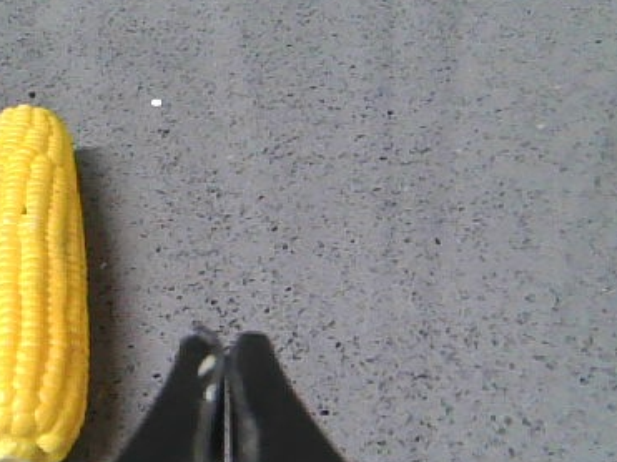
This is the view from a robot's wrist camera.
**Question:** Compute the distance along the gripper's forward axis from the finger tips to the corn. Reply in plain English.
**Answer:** Moving straight along its axis, the tool tip reaches the level of the corn after 11.4 cm.

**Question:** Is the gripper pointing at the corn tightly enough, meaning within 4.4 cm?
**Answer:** nope

